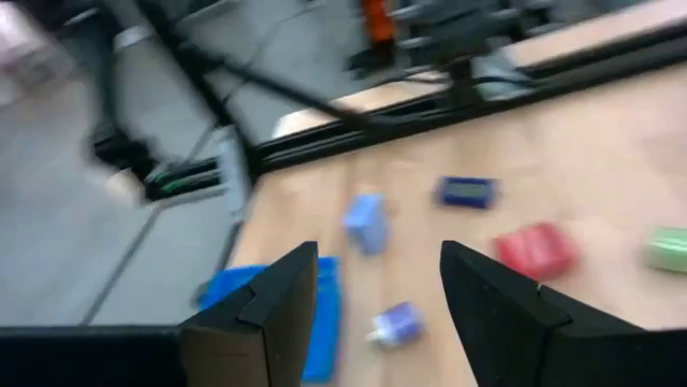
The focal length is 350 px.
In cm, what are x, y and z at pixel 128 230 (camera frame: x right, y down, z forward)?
(-151.0, 25.0, 239.4)

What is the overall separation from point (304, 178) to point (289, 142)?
9.5 cm

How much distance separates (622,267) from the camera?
0.30 metres

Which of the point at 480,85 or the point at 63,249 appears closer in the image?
the point at 480,85

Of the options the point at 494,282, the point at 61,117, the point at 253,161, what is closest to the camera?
the point at 494,282

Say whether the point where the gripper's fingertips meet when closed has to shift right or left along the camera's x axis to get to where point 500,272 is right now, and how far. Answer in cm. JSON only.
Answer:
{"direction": "right", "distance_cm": 2.5}

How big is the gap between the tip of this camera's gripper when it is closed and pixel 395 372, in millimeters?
247

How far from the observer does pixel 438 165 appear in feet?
1.55

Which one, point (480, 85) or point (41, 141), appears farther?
point (41, 141)

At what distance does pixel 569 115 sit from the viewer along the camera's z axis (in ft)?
1.45

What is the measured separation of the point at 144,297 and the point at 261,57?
280.7cm

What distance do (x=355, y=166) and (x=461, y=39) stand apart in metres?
0.23

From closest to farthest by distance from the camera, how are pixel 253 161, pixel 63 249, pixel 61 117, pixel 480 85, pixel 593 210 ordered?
pixel 593 210, pixel 480 85, pixel 253 161, pixel 63 249, pixel 61 117

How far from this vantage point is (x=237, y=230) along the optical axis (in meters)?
0.54

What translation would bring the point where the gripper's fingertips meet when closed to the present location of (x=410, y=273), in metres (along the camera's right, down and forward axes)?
(0.060, 0.066, 0.264)

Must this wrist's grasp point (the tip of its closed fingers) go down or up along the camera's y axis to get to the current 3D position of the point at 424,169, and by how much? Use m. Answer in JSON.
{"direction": "up", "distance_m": 0.053}

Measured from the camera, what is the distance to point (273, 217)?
1.733 feet

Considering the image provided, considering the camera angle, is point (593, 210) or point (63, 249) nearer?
point (593, 210)

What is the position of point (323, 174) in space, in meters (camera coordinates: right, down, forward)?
(-0.034, -0.032, 0.555)

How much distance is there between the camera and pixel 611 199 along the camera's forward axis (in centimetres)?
34.5

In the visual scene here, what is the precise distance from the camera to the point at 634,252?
11.92 inches

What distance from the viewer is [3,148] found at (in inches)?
160.75

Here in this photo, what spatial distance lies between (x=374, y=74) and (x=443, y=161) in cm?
222.2

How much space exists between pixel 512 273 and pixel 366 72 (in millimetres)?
2679

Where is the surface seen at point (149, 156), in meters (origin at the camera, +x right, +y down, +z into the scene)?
(-0.386, -0.076, 0.681)

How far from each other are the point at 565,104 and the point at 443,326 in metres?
0.34

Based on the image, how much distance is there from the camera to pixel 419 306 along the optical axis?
343 millimetres
